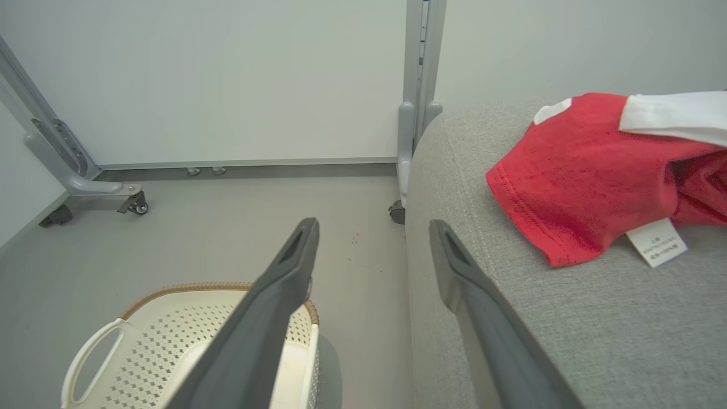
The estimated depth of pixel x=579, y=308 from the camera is 17 cm.
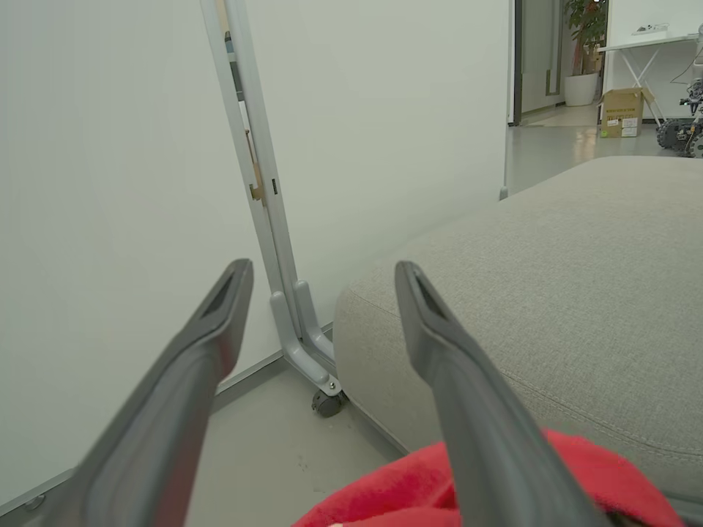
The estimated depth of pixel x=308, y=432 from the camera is 76 cm.
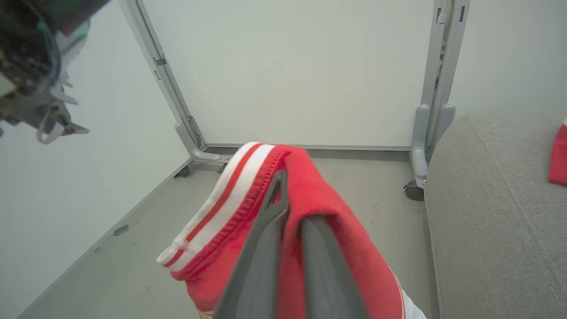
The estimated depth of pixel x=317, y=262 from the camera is 6 cm.
